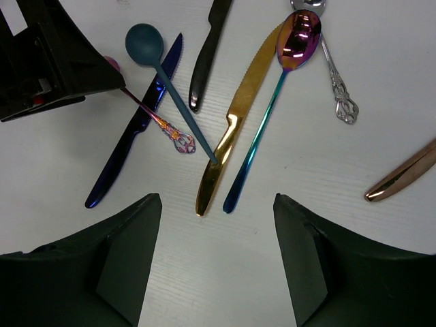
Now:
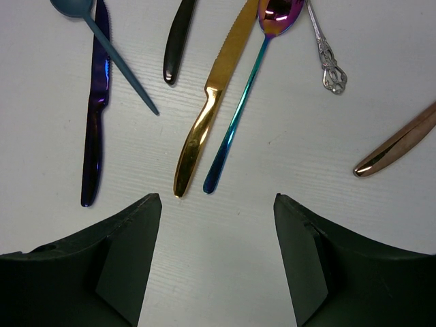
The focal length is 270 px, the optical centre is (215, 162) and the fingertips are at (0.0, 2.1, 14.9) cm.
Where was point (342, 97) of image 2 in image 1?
[354, 126]
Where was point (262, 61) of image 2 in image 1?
[280, 92]
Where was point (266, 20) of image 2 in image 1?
[284, 57]
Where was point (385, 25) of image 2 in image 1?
[394, 62]
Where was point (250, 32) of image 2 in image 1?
[269, 66]
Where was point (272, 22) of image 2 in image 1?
[289, 58]
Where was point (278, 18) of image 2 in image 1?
[295, 55]
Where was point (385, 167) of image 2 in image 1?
[395, 194]
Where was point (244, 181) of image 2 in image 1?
[261, 203]
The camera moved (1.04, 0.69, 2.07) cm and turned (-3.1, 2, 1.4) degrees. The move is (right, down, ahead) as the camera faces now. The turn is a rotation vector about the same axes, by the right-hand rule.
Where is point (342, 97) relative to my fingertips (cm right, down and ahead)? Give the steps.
Match in image 1: (354, 126)
Lens distortion: small, but the point shifts too little to triangulate reliably
Depth by eye ≈ 23.2 cm
Right of the camera = (x − centre x) × depth / focal length = (342 − 215) × 23.2 / 270 = 10.9 cm
Down from the camera = (y − centre y) × depth / focal length = (97 − 162) × 23.2 / 270 = -5.6 cm
From the fingertips = (right, down, depth) − fingertips = (10.9, -5.6, 23.2) − (0.0, 2.1, 14.9) = (10.9, -7.7, 8.3) cm
Between the fingers? no
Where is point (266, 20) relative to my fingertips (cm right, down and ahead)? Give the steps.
Match in image 1: (284, 57)
Lens distortion: small
With the camera's turn undone = (284, 57) rotated by (3.1, -2, -1.4) degrees = (273, 39)
Shift in y = 39 − 20 = 19 px
Pixels from centre = 39 − 162 = -123 px
Depth = (focal length × move down − pixels from centre × move ahead) / shift = (270 × 0.69 − (-123) × 2.07) / 19 = (186.3 − (-254.61)) / 19 = 440.91 / 19 = 23.2 cm
Right of the camera = (x − centre x) × depth / focal length = (266 − 215) × 23.2 / 270 = 4.4 cm
Down from the camera = (y − centre y) × depth / focal length = (20 − 162) × 23.2 / 270 = -12.2 cm
From the fingertips = (right, down, depth) − fingertips = (4.4, -12.2, 23.2) − (0.0, 2.1, 14.9) = (4.4, -14.3, 8.3) cm
Between the fingers? no
